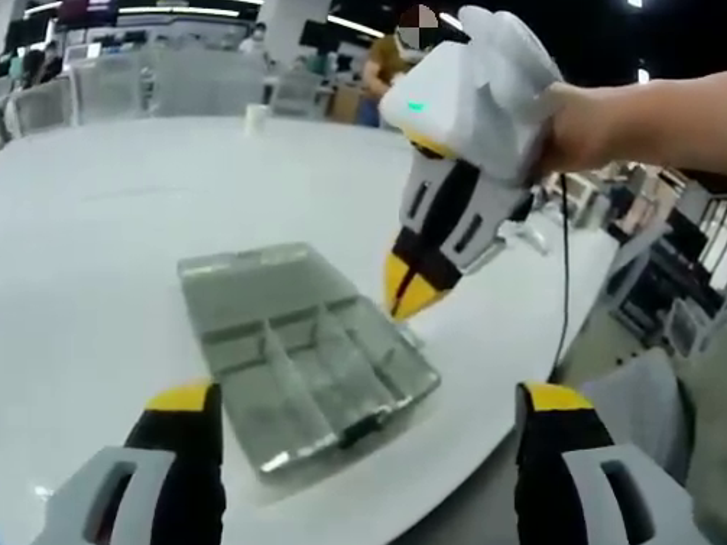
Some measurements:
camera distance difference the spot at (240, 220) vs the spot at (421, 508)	25 cm
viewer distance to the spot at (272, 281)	32 cm
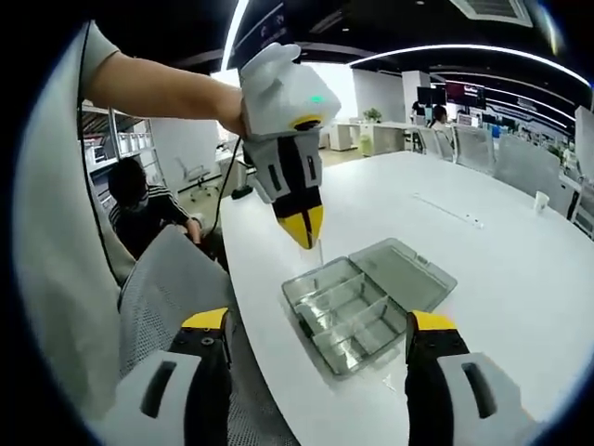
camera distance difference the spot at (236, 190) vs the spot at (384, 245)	40 cm
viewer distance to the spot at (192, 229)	93 cm
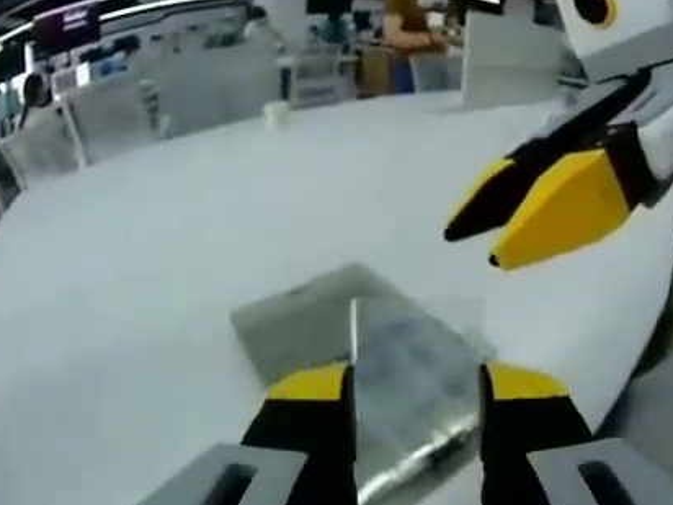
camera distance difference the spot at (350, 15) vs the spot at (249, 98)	223 cm
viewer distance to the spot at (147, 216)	59 cm
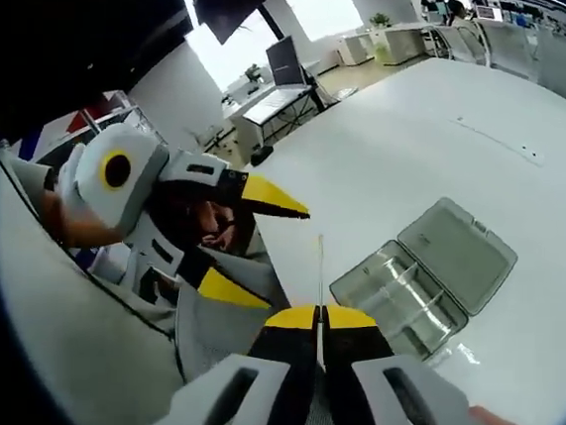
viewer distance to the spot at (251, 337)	28 cm
